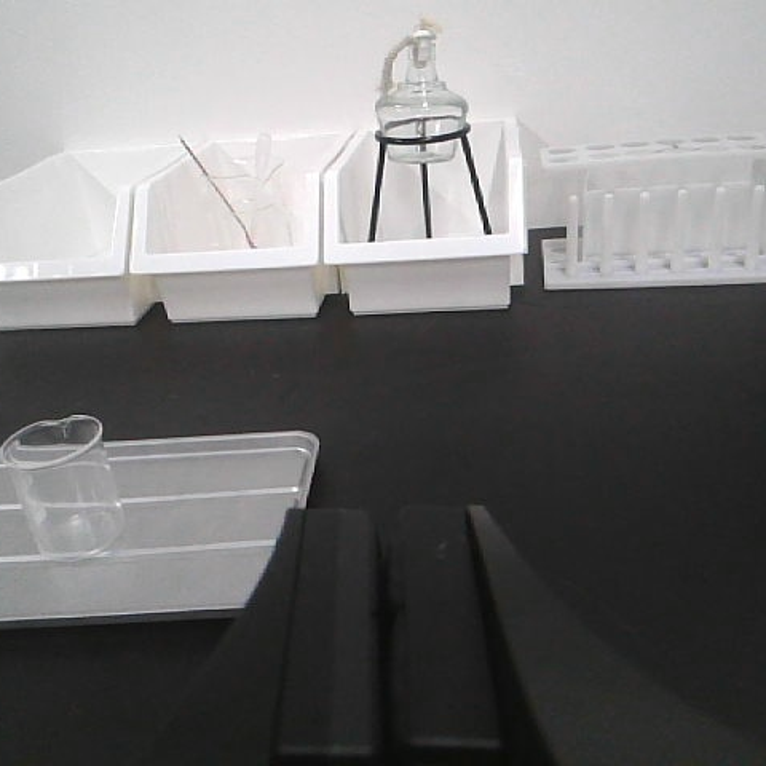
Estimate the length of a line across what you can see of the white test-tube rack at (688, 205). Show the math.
Actual size: about 12.1 cm
Edges: (686, 140), (691, 285)
Size in pixels = sqrt((691 - 686)^2 + (285 - 140)^2) = 145 px
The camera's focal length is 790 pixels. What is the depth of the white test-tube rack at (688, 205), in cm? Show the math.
Depth = focal length * actual size / size in pixels = 790 * 12.1 / 145 = 65.9 cm
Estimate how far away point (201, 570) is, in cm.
37.5
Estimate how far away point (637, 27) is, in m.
0.720
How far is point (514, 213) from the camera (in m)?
0.595
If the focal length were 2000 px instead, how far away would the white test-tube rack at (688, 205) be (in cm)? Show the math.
Depth = focal length * actual size / size in pixels = 2000 * 12.1 / 145 = 166.9 cm
